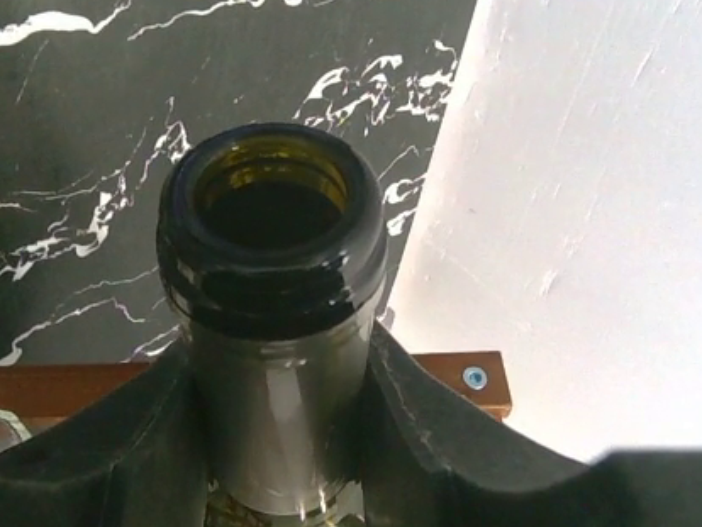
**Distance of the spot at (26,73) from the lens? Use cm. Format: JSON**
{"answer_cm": 20.7}

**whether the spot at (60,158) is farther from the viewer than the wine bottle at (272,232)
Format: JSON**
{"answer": true}

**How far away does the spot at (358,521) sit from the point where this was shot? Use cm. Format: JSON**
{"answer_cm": 14.0}

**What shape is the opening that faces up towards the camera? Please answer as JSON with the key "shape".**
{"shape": "round"}

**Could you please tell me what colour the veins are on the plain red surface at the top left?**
That surface is not plain red; it is dark grey or black with white, marble-like veins.

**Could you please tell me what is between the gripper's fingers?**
The neck of a bottle

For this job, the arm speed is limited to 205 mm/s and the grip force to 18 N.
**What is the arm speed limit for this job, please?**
205 mm/s

